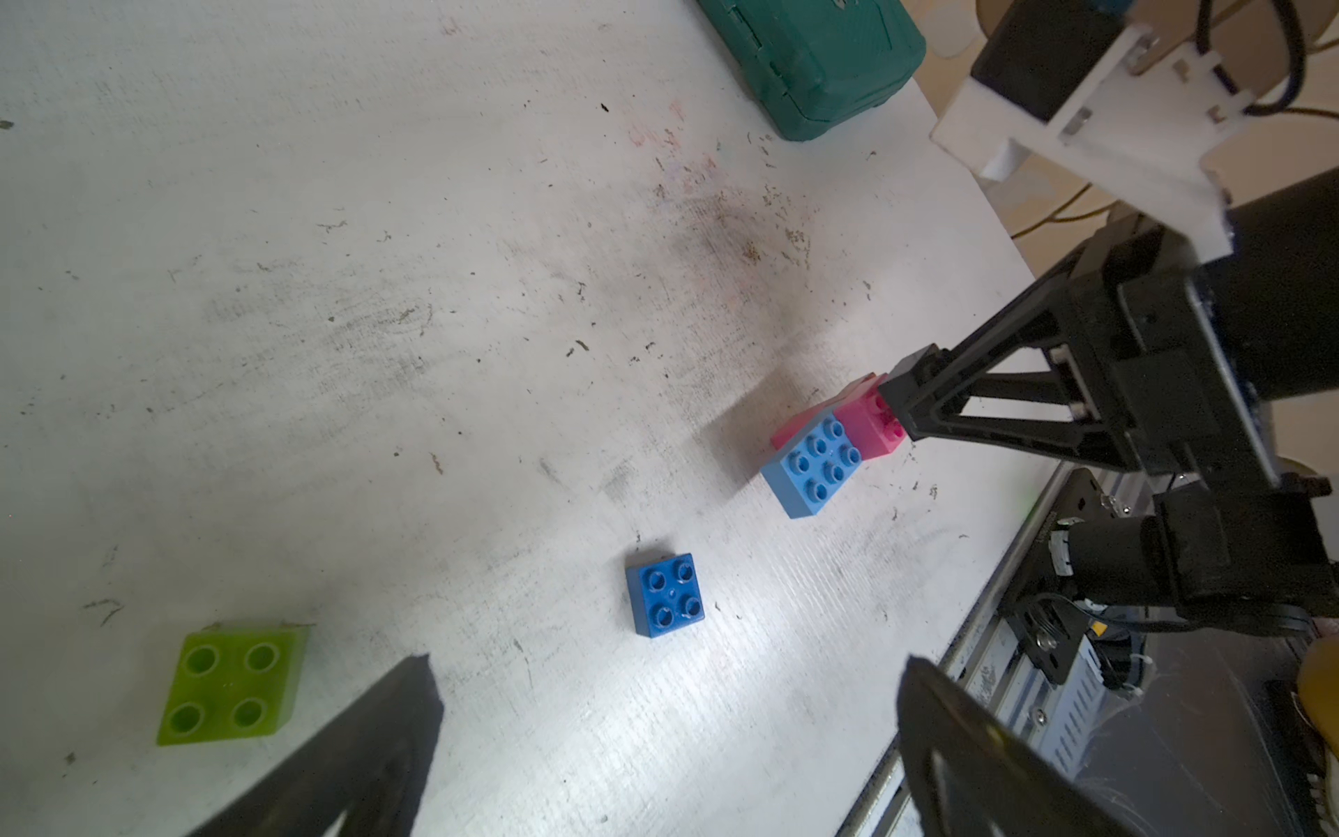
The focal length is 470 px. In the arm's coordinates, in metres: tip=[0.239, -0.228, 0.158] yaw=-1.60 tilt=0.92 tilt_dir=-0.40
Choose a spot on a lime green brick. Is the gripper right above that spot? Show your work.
Lime green brick: pixel (239, 667)
Going straight down, the gripper lands at: (533, 641)
Offset right in the image ≈ -0.103 m
Offset up in the image ≈ -0.004 m
Image right, in the arm's axes = (cos(yaw), sin(yaw)) = (cos(-1.60), sin(-1.60)) = (-0.029, -1.000)
Image up, in the arm's axes = (-sin(yaw), cos(yaw)) = (1.000, -0.029)
Move = offset right · image right + offset up · image up = -0.103 · (-0.029, -1.000) + (-0.004) · (1.000, -0.029) = (-0.001, 0.103) m
Goal = tip + move = (0.239, -0.228) + (-0.001, 0.103) = (0.238, -0.125) m
Distance to move = √((-0.001)² + 0.103²) = 0.103 m
Lined up (within 0.02 m)? 0.103 ≥ 0.02, so no
